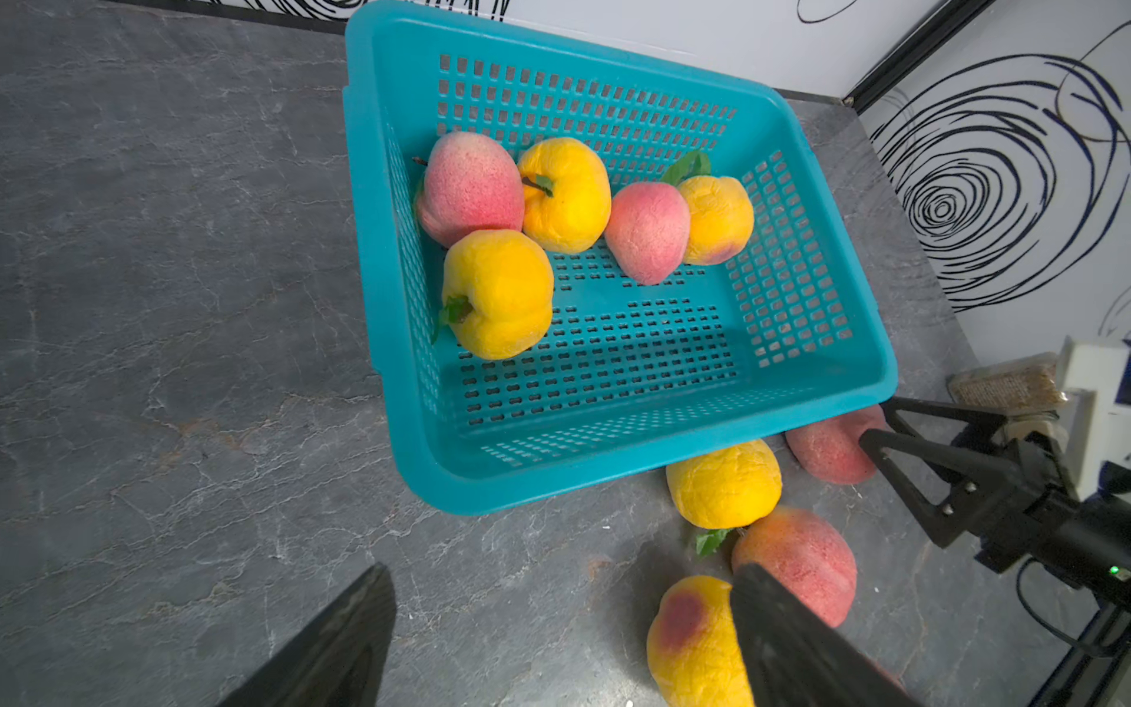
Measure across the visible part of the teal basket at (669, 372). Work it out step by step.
Physical size ≈ 26.2 cm
Edge pixels: (546, 34), (659, 466)
Apparent size = sqrt((659 - 546)^2 + (466 - 34)^2) = 447 px
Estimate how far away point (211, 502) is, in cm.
21.4
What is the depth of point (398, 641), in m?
0.226
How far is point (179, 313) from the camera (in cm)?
23.3
